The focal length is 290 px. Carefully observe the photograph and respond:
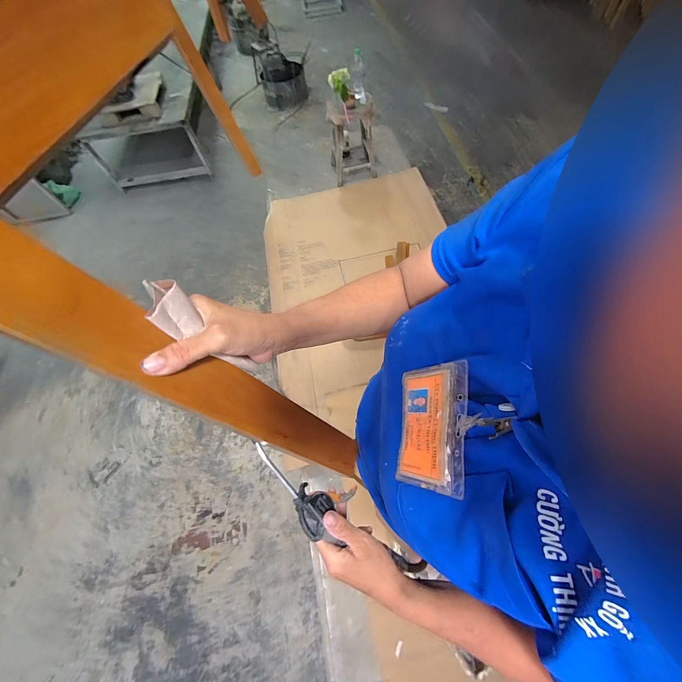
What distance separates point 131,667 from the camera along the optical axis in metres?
1.508

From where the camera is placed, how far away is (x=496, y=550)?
0.195 m

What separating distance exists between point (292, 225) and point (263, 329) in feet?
6.226

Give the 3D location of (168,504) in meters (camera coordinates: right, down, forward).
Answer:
(-1.108, 1.051, 1.887)

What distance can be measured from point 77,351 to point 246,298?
2.480 metres

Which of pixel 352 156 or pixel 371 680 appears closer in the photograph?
pixel 371 680

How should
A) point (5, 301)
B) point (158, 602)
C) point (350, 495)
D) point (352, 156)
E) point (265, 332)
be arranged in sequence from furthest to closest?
point (352, 156) > point (158, 602) > point (350, 495) > point (265, 332) > point (5, 301)

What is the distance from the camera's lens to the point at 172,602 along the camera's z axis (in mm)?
1634

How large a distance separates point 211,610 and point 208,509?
1.614ft

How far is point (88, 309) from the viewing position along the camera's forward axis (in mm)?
195

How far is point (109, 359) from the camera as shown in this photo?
0.656 ft

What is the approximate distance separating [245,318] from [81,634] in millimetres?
2495

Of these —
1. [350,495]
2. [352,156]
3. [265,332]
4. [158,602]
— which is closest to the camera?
[265,332]

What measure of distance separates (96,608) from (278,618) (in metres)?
1.041

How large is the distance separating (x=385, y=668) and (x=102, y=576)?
1.736 meters

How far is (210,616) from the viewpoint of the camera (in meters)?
1.598

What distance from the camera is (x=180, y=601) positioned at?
5.362ft

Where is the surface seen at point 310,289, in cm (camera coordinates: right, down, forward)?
(-18.3, -30.4, 173.5)

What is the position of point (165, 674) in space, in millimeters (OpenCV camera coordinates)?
(-893, 1694, 1492)

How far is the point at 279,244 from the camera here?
191.3 cm

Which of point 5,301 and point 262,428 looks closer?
point 5,301

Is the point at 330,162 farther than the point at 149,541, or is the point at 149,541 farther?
the point at 330,162

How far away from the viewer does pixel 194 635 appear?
5.128ft
